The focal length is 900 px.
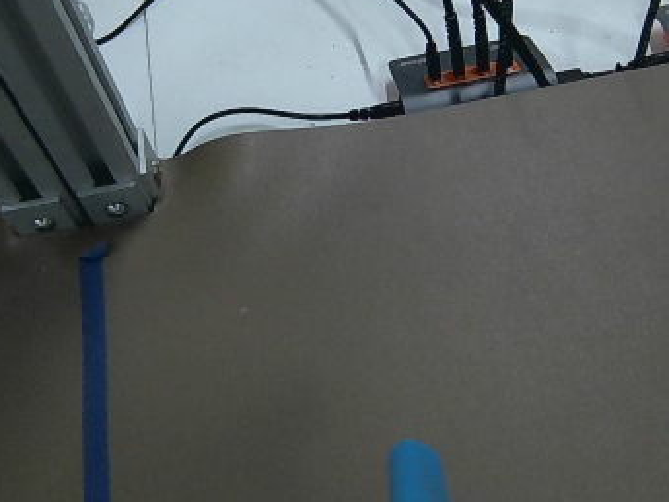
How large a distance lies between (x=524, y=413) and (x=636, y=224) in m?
0.102

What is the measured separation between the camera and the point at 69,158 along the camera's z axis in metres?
0.376

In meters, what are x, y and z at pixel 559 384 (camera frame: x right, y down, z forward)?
(0.090, 0.053, 0.362)

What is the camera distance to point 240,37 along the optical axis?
61.1 centimetres

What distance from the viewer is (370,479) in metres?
0.351

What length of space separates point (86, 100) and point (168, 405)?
0.418 ft

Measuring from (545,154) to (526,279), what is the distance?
2.61 inches

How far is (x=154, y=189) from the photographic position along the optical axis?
413mm

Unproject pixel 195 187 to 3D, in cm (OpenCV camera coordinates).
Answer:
(-6.5, -3.0, 42.3)

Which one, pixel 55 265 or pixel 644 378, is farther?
pixel 55 265

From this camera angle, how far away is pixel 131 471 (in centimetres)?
36.2

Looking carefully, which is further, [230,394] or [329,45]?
[329,45]

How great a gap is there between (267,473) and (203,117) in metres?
0.289

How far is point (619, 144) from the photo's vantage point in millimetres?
413

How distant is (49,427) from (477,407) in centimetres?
17.3

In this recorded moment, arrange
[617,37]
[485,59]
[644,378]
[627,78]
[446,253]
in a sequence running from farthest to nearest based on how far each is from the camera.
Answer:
[617,37] > [485,59] > [627,78] > [446,253] > [644,378]

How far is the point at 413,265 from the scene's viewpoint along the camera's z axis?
39.4 cm

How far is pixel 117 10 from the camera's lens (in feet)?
2.093

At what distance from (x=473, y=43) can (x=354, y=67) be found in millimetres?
80

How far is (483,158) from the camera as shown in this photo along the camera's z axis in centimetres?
41.7

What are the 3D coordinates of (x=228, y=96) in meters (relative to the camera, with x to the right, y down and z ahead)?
(-0.070, -0.102, 0.587)

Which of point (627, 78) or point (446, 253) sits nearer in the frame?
point (446, 253)

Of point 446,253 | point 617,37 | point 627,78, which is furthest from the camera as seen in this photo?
point 617,37
